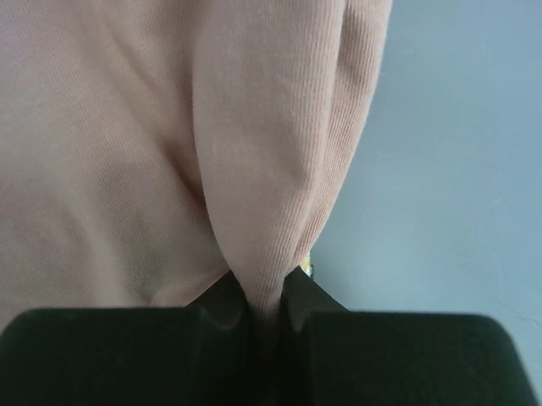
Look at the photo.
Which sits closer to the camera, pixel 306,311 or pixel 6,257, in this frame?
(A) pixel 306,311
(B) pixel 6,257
A

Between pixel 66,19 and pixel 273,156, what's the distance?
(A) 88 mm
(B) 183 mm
A

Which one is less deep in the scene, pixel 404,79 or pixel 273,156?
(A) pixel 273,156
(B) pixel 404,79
A

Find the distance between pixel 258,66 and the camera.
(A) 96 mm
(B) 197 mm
A

